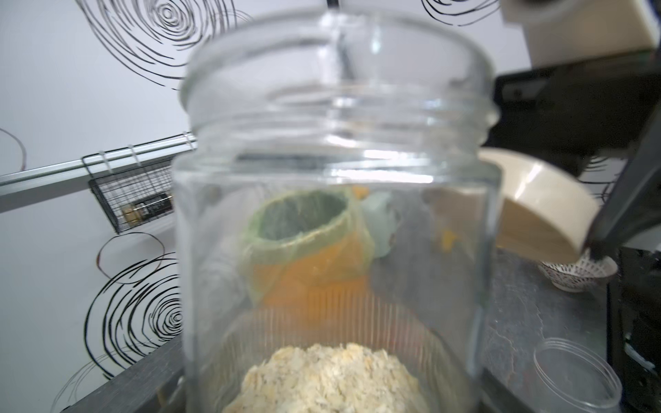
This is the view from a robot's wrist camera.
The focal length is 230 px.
[request] Depth check: is point (92, 120) in front of point (168, 244) from the camera's point of view? Format: JSON
[reply] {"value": true}
[request] Guess how far point (554, 258) is from the lens. Give it in meters. No need to be exact. Format: JSON
[reply] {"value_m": 0.12}
[request] Any idea how far point (591, 378) is from point (168, 244)? Give it in meters. No need to be exact. Format: JSON
[reply] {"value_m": 0.85}
[request] Need depth of point (591, 378) from the camera. Give it in meters. No need to be exact. Format: JSON
[reply] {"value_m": 0.33}
[request] Tell me the distance between the camera and point (135, 38). Give it in meters. No need to be exact. Format: JSON
[reply] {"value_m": 0.49}
[request] For this image, is point (182, 16) less than 1.1 m away from the camera? Format: JSON
[reply] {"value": true}
